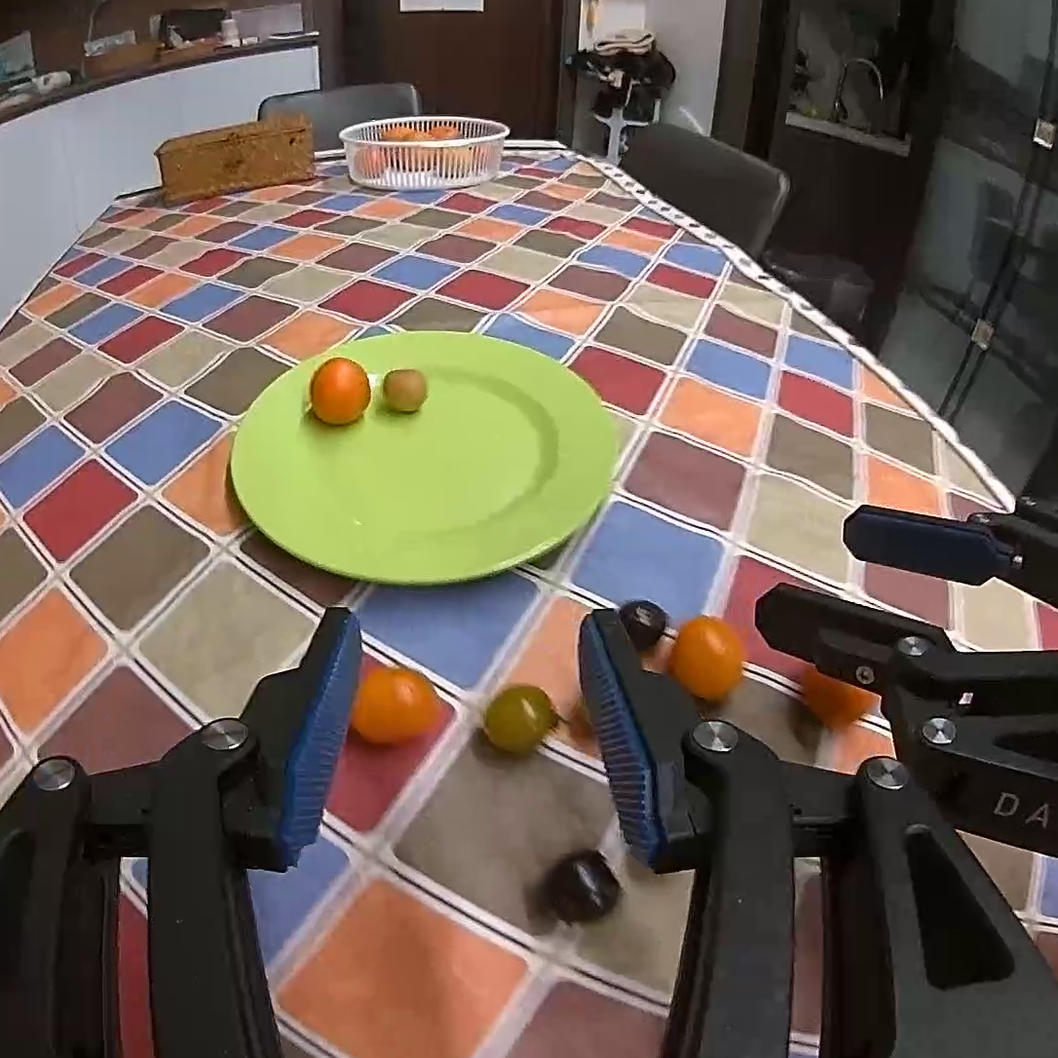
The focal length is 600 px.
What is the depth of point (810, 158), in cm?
171.7
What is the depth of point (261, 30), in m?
1.528
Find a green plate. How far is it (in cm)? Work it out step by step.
Location: (484, 479)
Edges: (233, 450), (613, 464)
Size in the image = √((613 − 233)² + (464 − 450)²) = 380 px
Physical size ≈ 21.2 cm
Distance from the camera = focal length × physical size / size in the image = 600 × 21.2 / 380 = 33.5 cm
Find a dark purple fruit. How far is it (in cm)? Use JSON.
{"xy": [582, 888], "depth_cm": 15.9}
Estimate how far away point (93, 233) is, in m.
0.732
